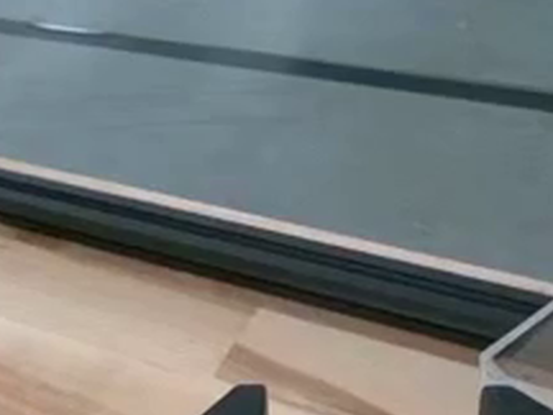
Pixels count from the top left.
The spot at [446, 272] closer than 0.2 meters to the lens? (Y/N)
N

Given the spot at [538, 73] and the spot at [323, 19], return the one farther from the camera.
the spot at [323, 19]

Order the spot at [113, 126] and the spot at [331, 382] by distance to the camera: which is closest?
the spot at [331, 382]

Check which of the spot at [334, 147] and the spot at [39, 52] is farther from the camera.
the spot at [39, 52]

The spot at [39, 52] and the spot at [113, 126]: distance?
0.47 meters

